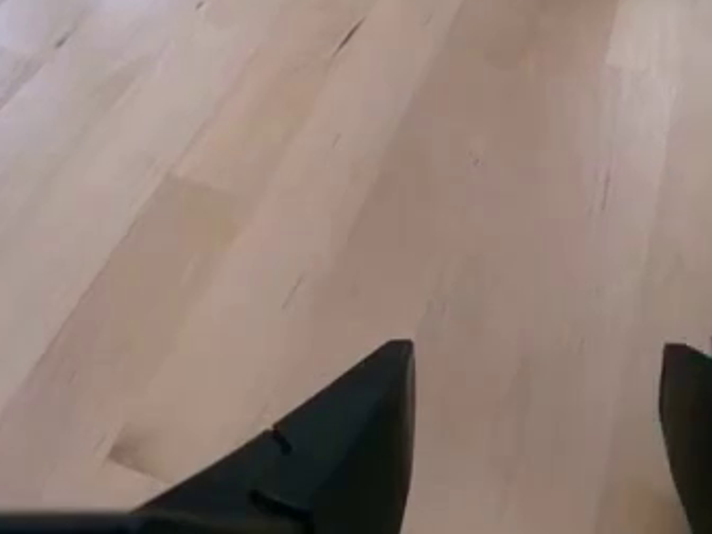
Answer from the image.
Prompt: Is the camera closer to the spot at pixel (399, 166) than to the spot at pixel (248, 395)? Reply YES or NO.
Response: NO

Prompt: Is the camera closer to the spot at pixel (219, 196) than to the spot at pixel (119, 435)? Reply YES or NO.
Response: NO

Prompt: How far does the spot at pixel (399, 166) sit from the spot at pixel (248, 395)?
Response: 135 mm

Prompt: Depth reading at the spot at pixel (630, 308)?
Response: 305 mm

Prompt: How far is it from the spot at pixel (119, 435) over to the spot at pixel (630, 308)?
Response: 222 mm

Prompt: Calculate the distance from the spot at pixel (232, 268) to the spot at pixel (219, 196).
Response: 41 mm

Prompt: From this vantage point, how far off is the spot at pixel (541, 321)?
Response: 303 mm

